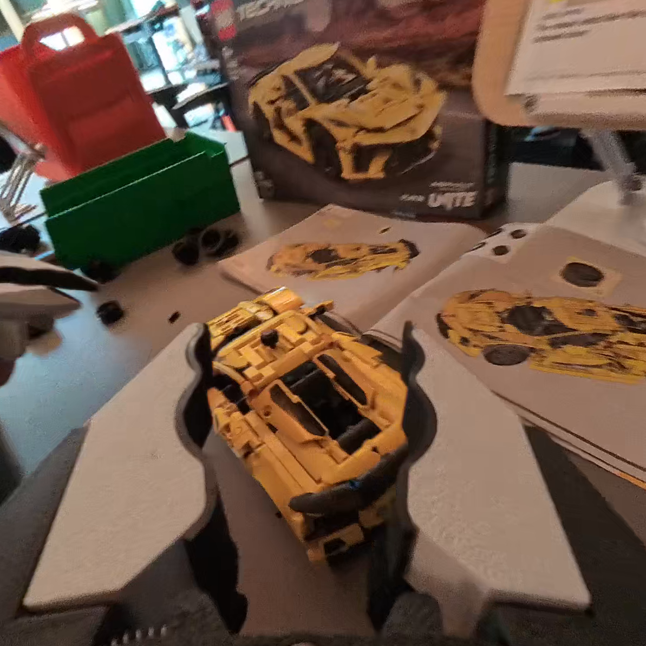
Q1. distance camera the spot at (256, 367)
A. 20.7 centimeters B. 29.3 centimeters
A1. B. 29.3 centimeters

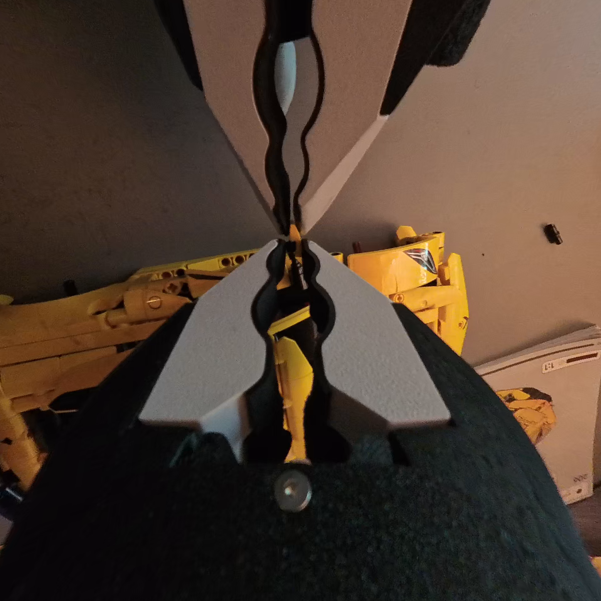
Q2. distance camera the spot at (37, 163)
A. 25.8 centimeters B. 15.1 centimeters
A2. B. 15.1 centimeters

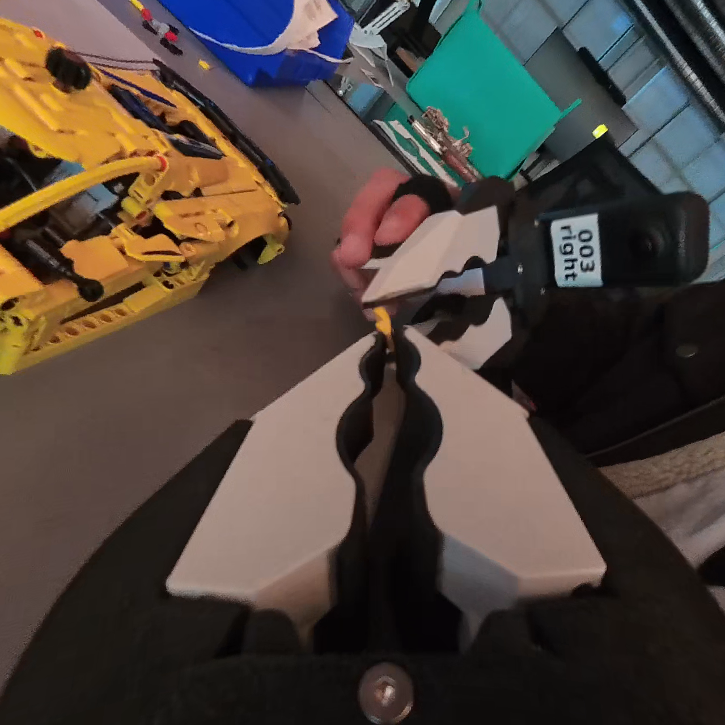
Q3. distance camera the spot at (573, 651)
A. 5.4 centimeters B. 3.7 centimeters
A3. A. 5.4 centimeters

